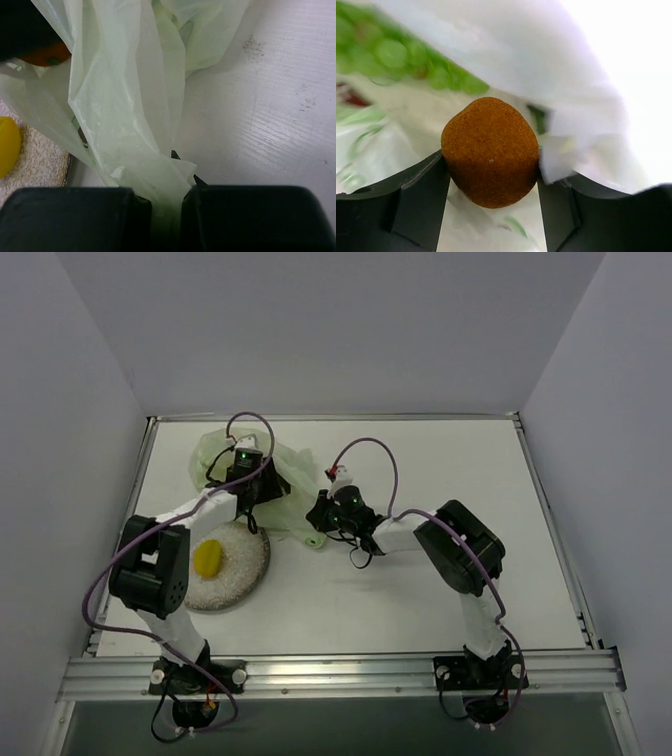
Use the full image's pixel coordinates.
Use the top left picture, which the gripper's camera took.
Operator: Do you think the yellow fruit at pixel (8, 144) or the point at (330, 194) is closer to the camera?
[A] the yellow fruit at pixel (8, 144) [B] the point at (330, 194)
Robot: [B]
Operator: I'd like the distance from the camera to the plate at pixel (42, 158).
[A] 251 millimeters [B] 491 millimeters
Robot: [A]
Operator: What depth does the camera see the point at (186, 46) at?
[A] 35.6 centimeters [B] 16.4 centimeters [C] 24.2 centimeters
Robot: [B]
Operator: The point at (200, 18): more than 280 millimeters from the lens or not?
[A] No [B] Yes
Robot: [A]
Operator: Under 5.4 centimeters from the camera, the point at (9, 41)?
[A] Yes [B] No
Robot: [B]
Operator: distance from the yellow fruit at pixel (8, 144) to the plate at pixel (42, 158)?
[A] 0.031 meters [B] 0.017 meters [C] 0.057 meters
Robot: [C]
